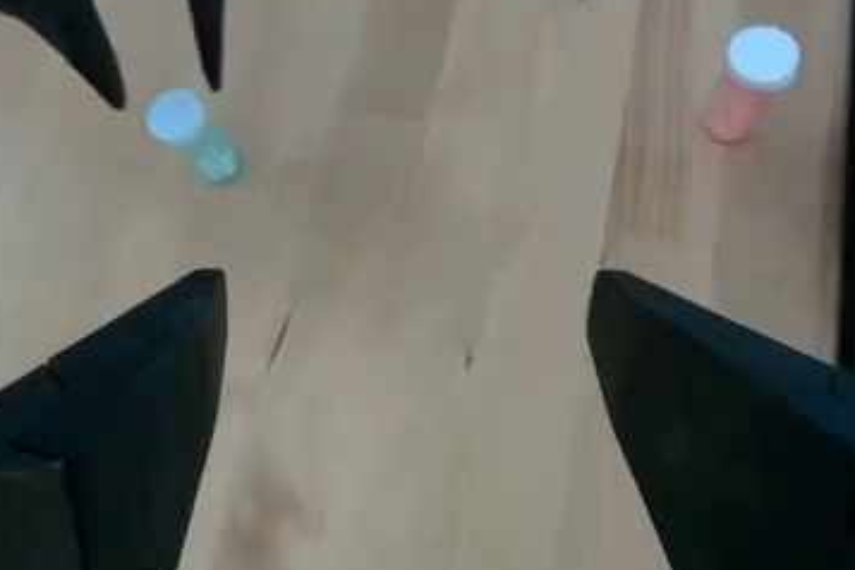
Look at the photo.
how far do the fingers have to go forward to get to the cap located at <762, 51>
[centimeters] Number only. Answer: 21.5
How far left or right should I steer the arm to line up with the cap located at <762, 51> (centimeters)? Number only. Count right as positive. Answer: +16.2
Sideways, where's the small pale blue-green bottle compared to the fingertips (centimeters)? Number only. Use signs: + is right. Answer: -8.2
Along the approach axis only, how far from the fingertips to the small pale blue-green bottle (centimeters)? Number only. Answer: 24.7
